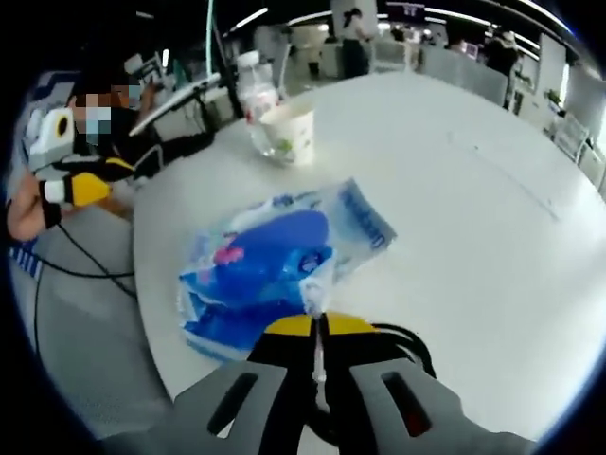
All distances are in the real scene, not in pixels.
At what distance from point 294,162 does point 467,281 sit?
0.256 metres

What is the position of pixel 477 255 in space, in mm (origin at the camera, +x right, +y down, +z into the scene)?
(175, 35, 157)

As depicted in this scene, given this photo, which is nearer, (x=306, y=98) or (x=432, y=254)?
(x=432, y=254)

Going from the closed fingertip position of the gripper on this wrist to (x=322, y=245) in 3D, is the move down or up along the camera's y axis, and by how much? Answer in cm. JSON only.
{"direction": "up", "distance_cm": 3.4}

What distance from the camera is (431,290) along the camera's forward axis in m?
0.150

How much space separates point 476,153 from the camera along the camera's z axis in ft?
0.839

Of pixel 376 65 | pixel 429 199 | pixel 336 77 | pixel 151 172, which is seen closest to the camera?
pixel 429 199

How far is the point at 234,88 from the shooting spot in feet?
1.633

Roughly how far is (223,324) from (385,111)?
0.467 meters

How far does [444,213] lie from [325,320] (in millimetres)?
189

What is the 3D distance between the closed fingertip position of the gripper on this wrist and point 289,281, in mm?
34

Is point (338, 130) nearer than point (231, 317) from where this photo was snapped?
No

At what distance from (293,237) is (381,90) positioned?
54.5 centimetres

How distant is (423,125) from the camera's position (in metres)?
0.322

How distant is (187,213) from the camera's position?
0.266 metres

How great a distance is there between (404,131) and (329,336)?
1.176ft

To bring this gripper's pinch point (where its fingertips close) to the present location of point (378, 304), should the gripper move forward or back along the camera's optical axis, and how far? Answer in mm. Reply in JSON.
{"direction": "forward", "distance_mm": 26}

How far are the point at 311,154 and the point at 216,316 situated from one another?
23.5 centimetres

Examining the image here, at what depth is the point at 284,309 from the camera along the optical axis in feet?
0.415

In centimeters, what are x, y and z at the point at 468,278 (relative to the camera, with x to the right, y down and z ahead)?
(15.2, 5.4, 14.6)

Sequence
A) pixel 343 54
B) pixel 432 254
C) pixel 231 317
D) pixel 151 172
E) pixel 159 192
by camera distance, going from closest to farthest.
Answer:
1. pixel 231 317
2. pixel 432 254
3. pixel 159 192
4. pixel 151 172
5. pixel 343 54

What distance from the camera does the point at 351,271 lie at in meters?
0.161

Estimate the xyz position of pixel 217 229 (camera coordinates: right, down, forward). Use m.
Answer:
(-0.110, 0.008, 0.216)

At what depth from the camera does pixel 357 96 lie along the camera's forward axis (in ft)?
1.496

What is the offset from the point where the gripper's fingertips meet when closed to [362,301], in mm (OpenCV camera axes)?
(31, 12, 30)

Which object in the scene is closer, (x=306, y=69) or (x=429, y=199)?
(x=429, y=199)

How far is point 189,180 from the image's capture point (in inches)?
12.80
